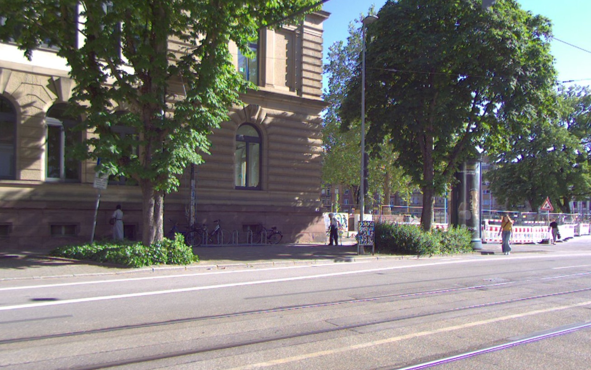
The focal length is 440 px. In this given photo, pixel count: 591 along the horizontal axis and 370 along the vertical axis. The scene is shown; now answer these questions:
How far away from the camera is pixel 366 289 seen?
8739 millimetres

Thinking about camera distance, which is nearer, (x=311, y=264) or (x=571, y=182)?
(x=311, y=264)

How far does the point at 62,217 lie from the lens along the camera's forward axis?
16.4m

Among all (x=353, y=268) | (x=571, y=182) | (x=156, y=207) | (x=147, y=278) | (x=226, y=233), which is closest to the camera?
(x=147, y=278)

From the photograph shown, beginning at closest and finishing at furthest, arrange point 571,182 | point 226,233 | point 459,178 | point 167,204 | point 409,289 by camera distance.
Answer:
point 409,289, point 167,204, point 226,233, point 459,178, point 571,182

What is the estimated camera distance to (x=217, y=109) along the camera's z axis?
15.5 metres

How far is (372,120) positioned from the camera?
19954 mm

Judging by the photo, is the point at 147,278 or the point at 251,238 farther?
the point at 251,238

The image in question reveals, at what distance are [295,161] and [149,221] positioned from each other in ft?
34.7

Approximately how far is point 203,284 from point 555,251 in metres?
16.8

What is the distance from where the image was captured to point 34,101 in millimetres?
16176

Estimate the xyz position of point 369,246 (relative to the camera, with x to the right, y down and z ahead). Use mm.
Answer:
(2802, 2239, 16919)

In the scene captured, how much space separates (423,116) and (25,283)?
16.0 meters

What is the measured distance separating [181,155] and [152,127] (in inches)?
43.9

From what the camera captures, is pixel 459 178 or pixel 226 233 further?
pixel 459 178

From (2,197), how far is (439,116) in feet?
59.8

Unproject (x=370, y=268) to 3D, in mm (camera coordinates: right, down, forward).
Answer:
(2047, 2195, 12125)

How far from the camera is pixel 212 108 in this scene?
50.8ft

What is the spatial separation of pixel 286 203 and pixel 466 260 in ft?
30.6

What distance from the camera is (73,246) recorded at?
13364 millimetres

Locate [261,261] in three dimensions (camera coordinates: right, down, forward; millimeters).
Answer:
(-1078, 2260, 13560)

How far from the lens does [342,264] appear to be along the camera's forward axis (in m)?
13.0

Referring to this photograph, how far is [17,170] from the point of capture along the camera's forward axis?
15753mm
